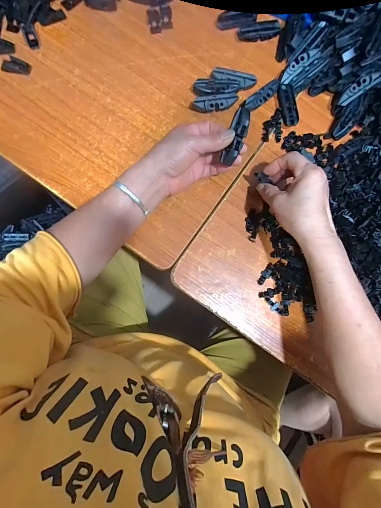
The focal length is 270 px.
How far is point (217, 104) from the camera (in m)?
0.41
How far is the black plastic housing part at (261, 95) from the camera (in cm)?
43.1
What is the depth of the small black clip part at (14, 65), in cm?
41.0
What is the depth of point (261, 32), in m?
0.44
